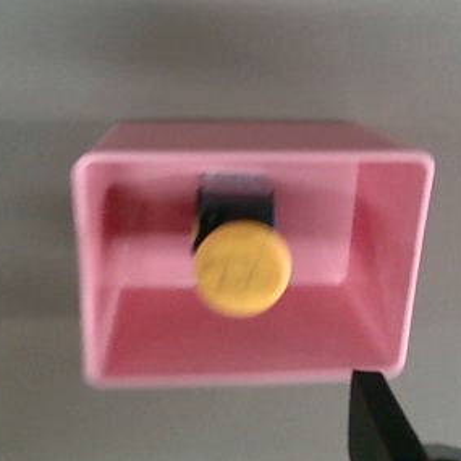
[INFO] breadth of the yellow button: 3.8 cm.
[INFO] the yellow button compared to the pink bin, nearer: The yellow button.
[INFO] distance the yellow button located at column 243, row 261 to the pink bin located at column 350, row 191: 10.5 cm.
